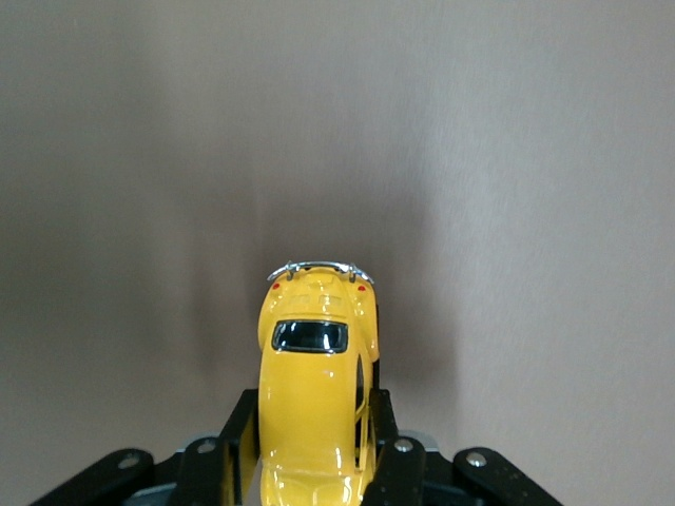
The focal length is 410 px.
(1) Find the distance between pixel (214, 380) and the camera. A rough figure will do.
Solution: Roughly 19 cm.
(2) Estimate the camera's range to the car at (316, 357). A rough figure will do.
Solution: That's 13 cm.
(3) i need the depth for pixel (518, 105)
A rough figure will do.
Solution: About 16 cm.
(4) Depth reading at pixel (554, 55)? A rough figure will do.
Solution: Its depth is about 16 cm.
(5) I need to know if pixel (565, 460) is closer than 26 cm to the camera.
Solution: Yes
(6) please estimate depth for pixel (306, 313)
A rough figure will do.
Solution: About 14 cm from the camera.
